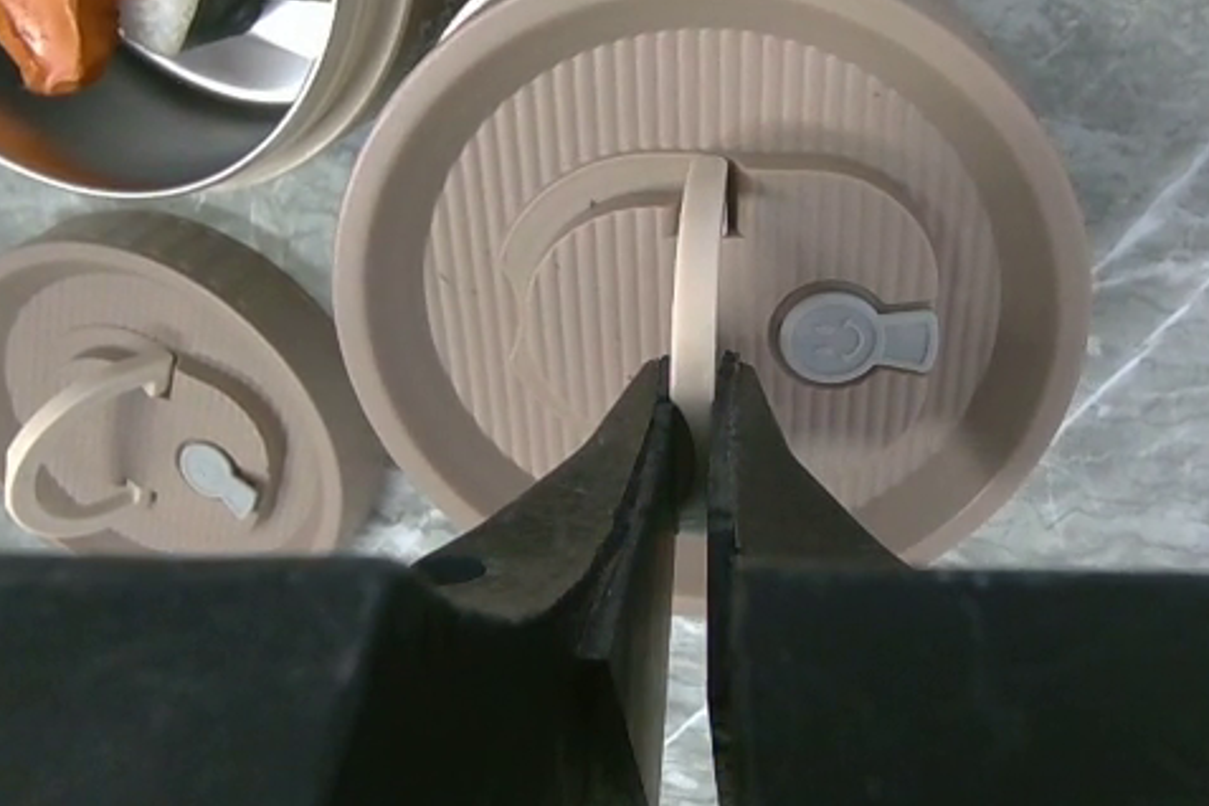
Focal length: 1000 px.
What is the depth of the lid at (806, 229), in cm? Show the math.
Physical size: about 10.9 cm
Edge pixels: (350, 191), (1085, 253)
Size in the image = sqrt((1085 - 350)^2 + (253 - 191)^2) = 738 px
Depth = focal length * physical size / size in the image = 1000 * 10.9 / 738 = 14.8 cm
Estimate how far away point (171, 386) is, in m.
0.250
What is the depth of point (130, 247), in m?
0.235
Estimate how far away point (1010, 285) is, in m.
0.150
